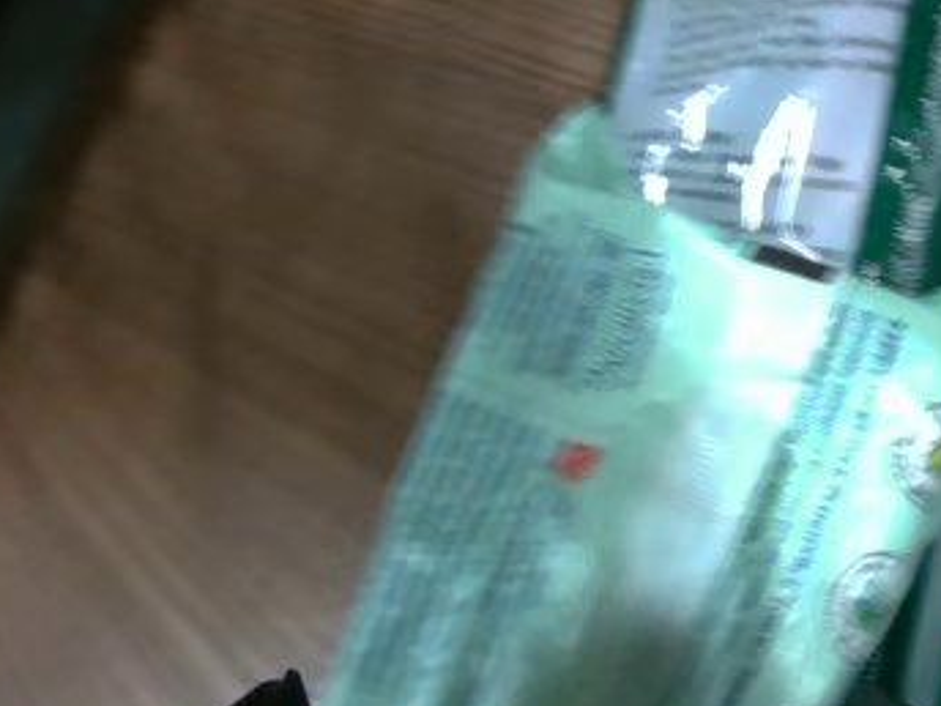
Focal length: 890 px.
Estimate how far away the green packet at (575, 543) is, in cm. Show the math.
True span: about 6.4 cm
Opposite edges: (397, 483), (873, 645)
Span in pixels = sqrt((873 - 397)^2 + (645 - 483)^2) = 503 px
Distance = focal length * true span / span in pixels = 890 * 6.4 / 503 = 11.3 cm
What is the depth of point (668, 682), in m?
0.105
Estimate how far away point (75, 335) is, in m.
0.239
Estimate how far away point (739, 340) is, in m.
0.111
